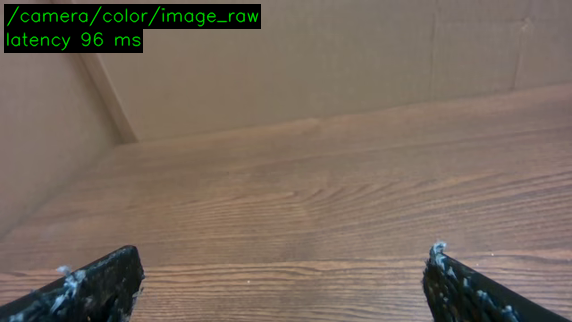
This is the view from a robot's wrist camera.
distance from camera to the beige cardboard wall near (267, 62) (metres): 0.583
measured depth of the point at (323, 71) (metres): 0.577
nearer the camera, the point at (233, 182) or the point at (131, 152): point at (233, 182)
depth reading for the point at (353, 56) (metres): 0.555
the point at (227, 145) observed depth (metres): 0.595
